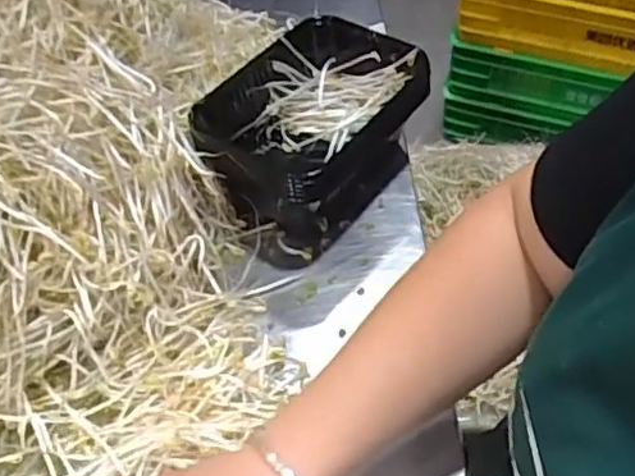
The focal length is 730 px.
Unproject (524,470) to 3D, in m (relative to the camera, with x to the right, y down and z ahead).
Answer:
(0.074, 0.083, 0.258)

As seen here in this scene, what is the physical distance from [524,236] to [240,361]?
0.207 m

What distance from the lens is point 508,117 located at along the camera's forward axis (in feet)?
5.086

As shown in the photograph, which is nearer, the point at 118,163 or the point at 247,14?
the point at 118,163

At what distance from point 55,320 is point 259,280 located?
14.2 cm

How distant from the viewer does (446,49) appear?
2.458 metres

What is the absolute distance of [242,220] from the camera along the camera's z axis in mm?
575

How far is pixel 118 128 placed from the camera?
0.517 metres

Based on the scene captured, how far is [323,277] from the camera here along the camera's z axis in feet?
1.784

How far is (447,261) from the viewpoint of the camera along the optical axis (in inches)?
15.34

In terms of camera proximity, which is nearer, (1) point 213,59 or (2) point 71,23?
(2) point 71,23

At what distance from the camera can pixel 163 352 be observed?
1.605 feet

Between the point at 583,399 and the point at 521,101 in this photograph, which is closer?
the point at 583,399

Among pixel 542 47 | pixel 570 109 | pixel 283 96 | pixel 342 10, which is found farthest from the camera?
pixel 570 109

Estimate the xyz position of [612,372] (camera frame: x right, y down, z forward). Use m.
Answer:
(0.092, 0.042, 0.223)

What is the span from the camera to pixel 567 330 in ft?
0.842

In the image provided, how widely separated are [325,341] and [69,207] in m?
0.194

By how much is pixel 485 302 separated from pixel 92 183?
0.904 feet

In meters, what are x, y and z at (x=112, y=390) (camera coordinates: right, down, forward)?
(-0.132, 0.098, 0.473)

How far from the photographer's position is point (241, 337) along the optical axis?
49.2 cm

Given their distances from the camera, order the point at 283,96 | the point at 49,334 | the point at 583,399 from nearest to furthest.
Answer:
the point at 583,399, the point at 49,334, the point at 283,96

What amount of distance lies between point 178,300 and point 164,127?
0.432ft

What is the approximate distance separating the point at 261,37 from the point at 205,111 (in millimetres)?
189
